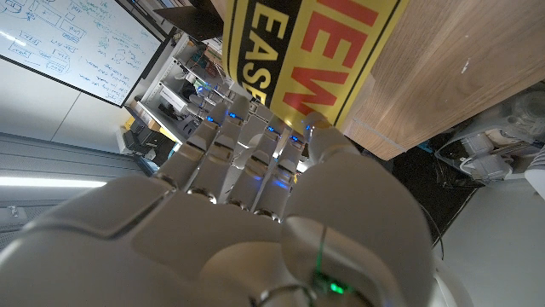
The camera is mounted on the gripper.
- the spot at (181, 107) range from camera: 2.17 m
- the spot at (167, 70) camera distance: 2.20 m
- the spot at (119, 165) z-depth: 2.41 m
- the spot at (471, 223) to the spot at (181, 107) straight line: 2.77 m
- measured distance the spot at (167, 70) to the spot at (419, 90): 2.50 m
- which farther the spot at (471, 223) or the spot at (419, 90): the spot at (471, 223)
